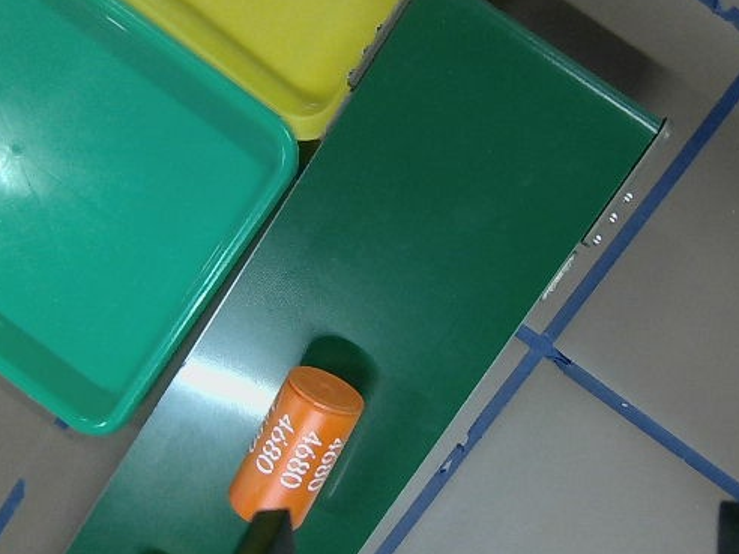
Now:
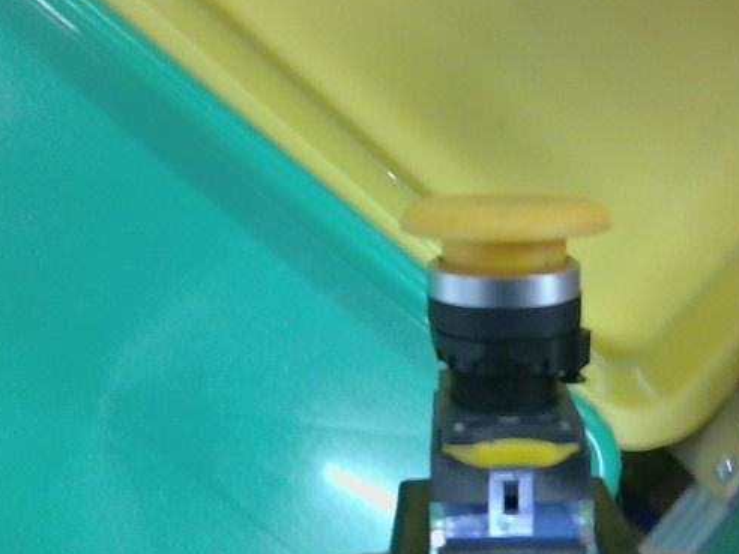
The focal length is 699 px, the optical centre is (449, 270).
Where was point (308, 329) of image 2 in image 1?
[128, 94]
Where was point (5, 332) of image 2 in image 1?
out of view
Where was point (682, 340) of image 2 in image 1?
[342, 81]
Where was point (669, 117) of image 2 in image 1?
out of view
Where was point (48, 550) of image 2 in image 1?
out of view
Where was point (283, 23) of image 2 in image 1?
out of view
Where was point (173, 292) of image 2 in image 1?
[49, 78]
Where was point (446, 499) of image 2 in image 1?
moved
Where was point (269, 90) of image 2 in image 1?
out of view
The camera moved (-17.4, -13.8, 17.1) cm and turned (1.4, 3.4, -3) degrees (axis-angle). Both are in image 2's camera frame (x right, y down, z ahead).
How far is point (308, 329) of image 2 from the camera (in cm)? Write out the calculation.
Same point in image 1: (128, 94)
Lens distortion: small
With the camera's turn undone = (128, 94) rotated by (-1.4, -3.4, 3) degrees = (88, 89)
Parallax in y = 89 - 329 = -240 px
Pixels from centre = 89 - 270 = -181 px
Depth = (focal length * move down - pixels from centre * move ahead) / parallax = (699 * (-13.8) - (-181) * 17.1) / (-240) = (-9646.2 - (-3095.1)) / (-240) = -6551.1 / (-240) = 27.3 cm
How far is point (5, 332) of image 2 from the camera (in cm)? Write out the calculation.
Same point in image 1: out of view, so can't triangulate
Depth by eye ≈ 27.7 cm
